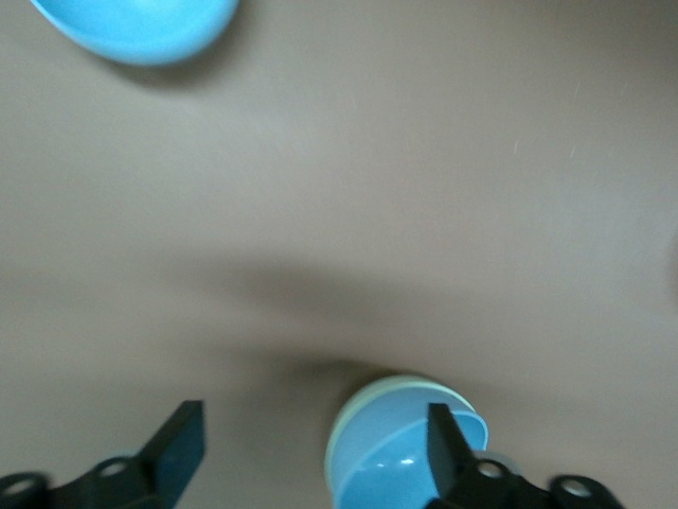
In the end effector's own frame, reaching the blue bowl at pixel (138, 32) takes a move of 13.6 centimetres to the left, 21.2 centimetres up and 14.5 centimetres forward.
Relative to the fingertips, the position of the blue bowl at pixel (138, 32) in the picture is higher.
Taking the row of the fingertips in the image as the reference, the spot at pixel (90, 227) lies above it.
